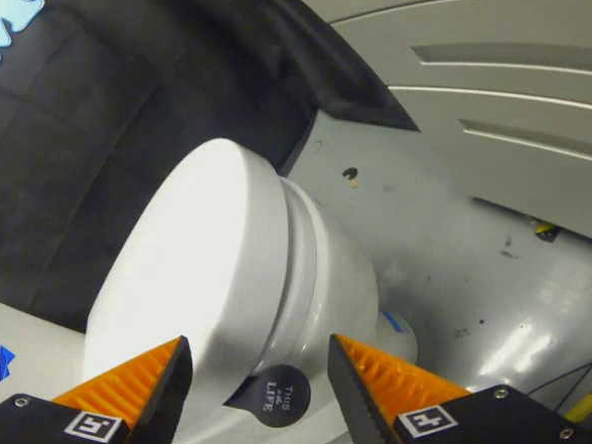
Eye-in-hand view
Q1. 170 centimetres: is the black cloth wall at (62, 131) farther than that from the camera?
A1. No.

Q2. Between the grey floor at (495, 282) and the toilet at (314, 282), which is nearer the lens? Tell me briefly.
A2. The toilet, I think.

Q3. What's the as-the-crow-flies distance from the grey floor at (495, 282) to the toilet at (314, 282)? Tell me briefly.
A3. Somewhere around 42.0 centimetres.

Q4. Estimate, in the real 3D scene, the distance from the black cloth wall at (62, 131) to point (59, 245). Tell me briefly.
A4. Around 42.4 centimetres, point to point.

Q5. What distance separates point (449, 84) from the camera? Tell me briefly.
A5. The depth is 28.8 centimetres.

Q6. Of point (437, 78) and point (103, 109), which has the smaller depth? Tell me briefly.
A6. The closer one is point (437, 78).

Q7. Which is more close to camera, point (501, 85) or point (158, 127)? Tell me briefly.
A7. Point (501, 85), it seems.

Q8. Which is nearest the camera out of point (302, 249) and point (59, 245)? Tell me briefly.
A8. It looks like point (302, 249) is nearer.

